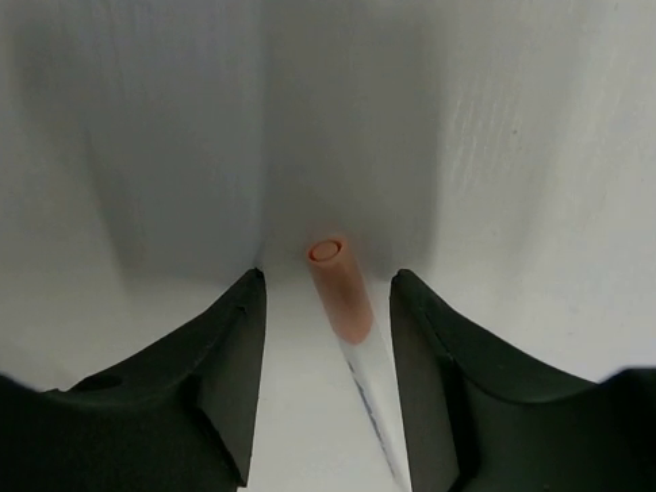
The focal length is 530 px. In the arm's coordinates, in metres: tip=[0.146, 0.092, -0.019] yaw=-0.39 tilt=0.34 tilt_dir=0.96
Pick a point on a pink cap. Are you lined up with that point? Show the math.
Pink cap: at (334, 271)
Spot straight below the gripper: (327, 281)
Error right in the image ≈ 0.002 m
Error up in the image ≈ 0.004 m
Image right, in the arm's axes = (cos(yaw), sin(yaw)) = (cos(-0.39), sin(-0.39)) = (0.925, -0.380)
Image up, in the arm's axes = (-sin(yaw), cos(yaw)) = (0.380, 0.925)
Move = error right × image right + error up × image up = 0.002 × (0.925, -0.380) + 0.004 × (0.380, 0.925) = (0.003, 0.003) m
Goal = tip + move = (0.146, 0.092) + (0.003, 0.003) = (0.149, 0.095) m
Distance to move = √(0.003² + 0.003²) = 0.004 m
Lined up (within 0.02 m)? 0.004 < 0.02, so yes
